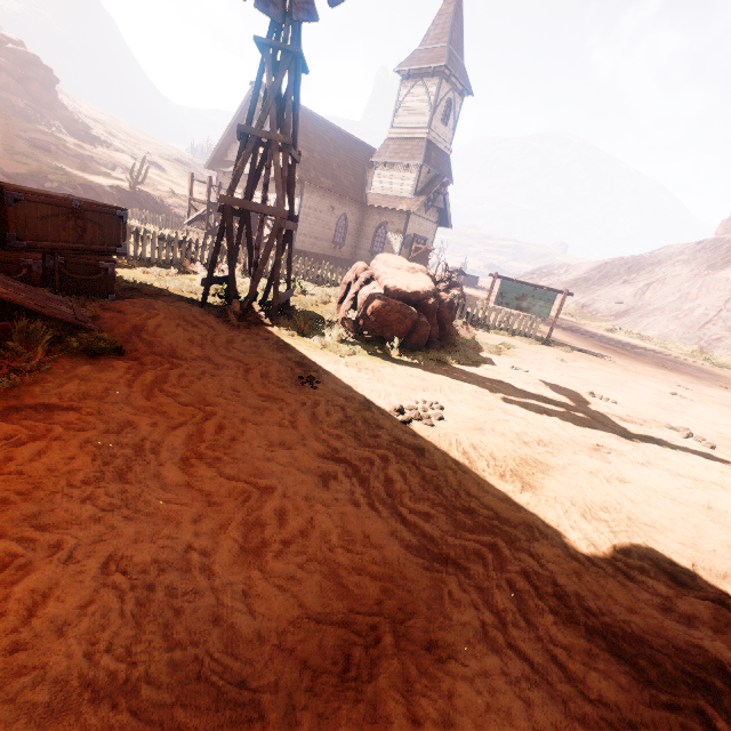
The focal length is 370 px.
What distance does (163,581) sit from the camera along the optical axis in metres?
2.14

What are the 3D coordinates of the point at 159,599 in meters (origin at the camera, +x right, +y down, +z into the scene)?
(-1.16, 1.31, 2.05)

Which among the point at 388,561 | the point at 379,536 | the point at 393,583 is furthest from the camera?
the point at 379,536

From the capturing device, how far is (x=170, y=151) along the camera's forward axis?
6194 centimetres

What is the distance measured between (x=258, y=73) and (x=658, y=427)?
10850 mm

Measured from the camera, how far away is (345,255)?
89.3 ft

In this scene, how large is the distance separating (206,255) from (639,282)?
53.5 meters

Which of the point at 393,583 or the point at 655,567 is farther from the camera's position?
the point at 655,567

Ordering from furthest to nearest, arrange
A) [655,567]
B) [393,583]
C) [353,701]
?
1. [655,567]
2. [393,583]
3. [353,701]

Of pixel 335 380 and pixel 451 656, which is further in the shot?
pixel 335 380

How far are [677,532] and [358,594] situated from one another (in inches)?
150

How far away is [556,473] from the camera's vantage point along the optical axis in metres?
4.59

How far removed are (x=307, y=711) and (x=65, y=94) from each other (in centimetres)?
9590

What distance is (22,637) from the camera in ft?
5.67

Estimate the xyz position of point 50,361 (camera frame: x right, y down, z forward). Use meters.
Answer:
(-3.65, -0.05, 4.23)

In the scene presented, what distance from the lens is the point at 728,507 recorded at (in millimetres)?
4789

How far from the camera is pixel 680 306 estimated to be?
35.5 metres

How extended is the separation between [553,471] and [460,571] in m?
2.52

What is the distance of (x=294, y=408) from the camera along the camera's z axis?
15.2ft

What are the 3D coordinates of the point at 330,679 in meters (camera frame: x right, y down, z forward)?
(-0.18, 1.60, 1.87)

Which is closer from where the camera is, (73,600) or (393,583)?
(73,600)

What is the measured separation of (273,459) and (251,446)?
304 mm

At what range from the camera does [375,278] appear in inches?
380
